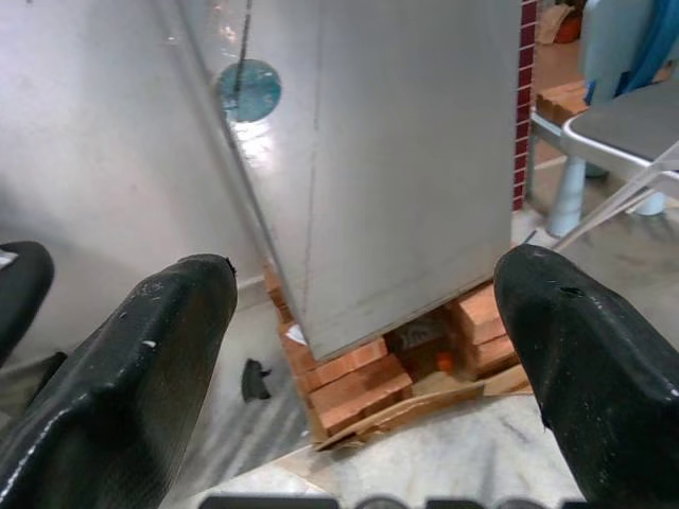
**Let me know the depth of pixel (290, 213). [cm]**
64.4 centimeters

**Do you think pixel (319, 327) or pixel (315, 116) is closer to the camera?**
Pixel (315, 116)

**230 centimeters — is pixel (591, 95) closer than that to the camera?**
Yes

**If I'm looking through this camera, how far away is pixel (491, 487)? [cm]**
80.0 centimeters

